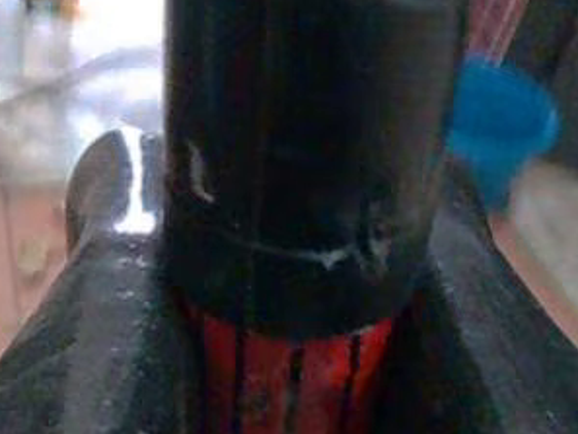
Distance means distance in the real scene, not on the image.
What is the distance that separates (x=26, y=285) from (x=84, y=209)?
1.007 meters

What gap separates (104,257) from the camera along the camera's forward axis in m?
0.070

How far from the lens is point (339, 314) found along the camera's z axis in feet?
0.215

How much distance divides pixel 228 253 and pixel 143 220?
0.58 inches

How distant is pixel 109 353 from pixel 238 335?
12mm

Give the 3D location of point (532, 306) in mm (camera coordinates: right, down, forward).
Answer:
(20, 7, 70)

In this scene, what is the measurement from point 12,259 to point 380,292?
1061 millimetres

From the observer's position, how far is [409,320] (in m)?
0.070

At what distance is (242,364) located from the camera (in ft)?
0.225

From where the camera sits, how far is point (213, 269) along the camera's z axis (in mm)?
64

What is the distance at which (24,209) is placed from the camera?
1.134m

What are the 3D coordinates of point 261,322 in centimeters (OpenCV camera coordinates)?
(-0.2, 0.8, 6.5)

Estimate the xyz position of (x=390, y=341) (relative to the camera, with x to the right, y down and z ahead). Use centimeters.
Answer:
(0.9, 1.1, 7.1)

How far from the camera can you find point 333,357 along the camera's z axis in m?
0.068

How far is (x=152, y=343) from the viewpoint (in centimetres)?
6.1

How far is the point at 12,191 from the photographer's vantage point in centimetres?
115.4
